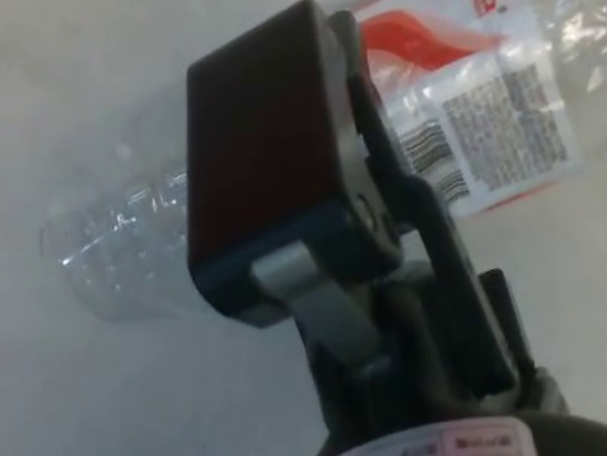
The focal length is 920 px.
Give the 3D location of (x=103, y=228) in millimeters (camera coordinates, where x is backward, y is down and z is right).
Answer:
(-276, 0, -60)

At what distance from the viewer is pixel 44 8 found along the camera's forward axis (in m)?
0.288

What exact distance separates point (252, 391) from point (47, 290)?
0.325 ft

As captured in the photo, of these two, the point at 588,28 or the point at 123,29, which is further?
the point at 123,29

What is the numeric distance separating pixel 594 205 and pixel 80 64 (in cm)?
18.8

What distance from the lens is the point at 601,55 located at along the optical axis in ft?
0.786

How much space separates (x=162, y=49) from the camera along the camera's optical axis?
0.298 meters

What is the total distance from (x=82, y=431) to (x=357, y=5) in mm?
231

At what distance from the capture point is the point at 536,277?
0.362 metres

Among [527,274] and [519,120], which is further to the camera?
[527,274]

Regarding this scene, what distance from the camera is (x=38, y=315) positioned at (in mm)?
366

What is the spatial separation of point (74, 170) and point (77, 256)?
5.3 centimetres

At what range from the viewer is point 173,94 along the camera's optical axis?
0.308 meters

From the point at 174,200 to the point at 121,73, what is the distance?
0.191 ft

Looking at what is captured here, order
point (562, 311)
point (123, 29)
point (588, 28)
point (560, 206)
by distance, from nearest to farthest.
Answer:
point (588, 28) < point (123, 29) < point (560, 206) < point (562, 311)

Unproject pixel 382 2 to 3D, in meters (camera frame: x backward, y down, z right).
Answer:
(-0.262, -0.062, 0.022)

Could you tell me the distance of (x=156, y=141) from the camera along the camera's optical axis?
0.318 metres

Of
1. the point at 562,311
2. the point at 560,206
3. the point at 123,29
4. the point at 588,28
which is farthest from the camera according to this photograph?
the point at 562,311

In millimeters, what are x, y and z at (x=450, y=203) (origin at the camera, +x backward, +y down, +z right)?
(-263, -7, 42)

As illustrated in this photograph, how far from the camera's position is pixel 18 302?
361mm

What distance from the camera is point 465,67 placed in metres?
0.241

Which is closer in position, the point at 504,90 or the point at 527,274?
the point at 504,90
